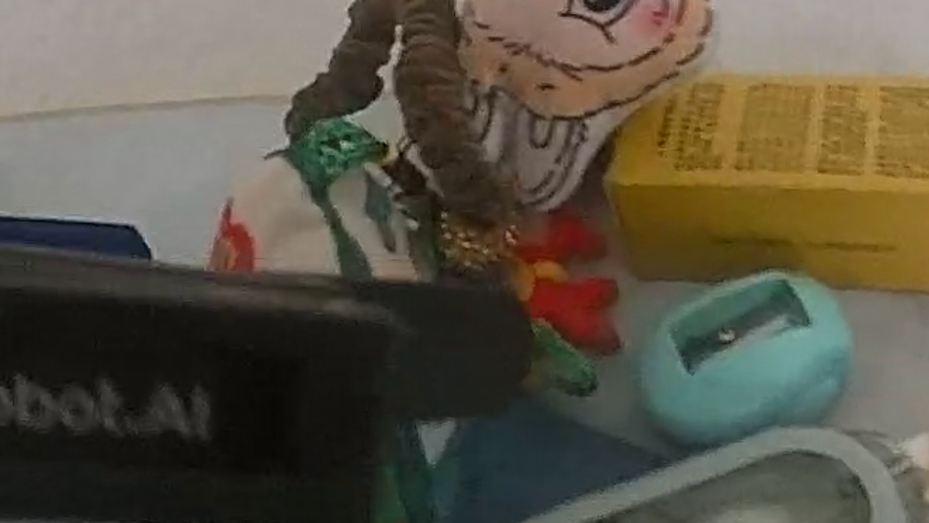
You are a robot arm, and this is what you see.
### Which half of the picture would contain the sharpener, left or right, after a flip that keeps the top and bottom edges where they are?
Left.

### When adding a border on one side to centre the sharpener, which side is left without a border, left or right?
Left.

